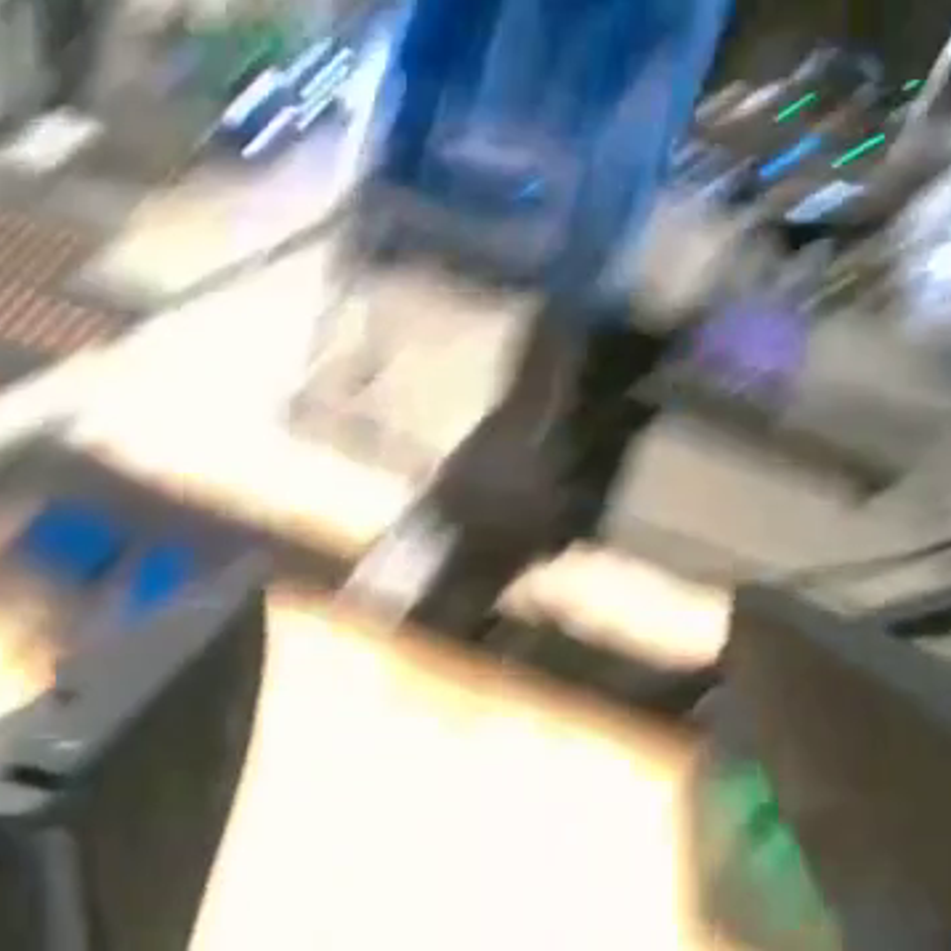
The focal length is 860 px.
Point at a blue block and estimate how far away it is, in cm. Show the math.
Location: (73, 543)
Opposite edges: (43, 572), (101, 514)
Span in pixels = sqrt((101 - 43)^2 + (572 - 514)^2) = 82 px
Real span ≈ 5.7 cm
Depth = focal length * real span / span in pixels = 860 * 5.7 / 82 = 59.8 cm
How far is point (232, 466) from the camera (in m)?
0.768
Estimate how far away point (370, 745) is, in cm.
53.4
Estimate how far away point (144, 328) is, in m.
2.908
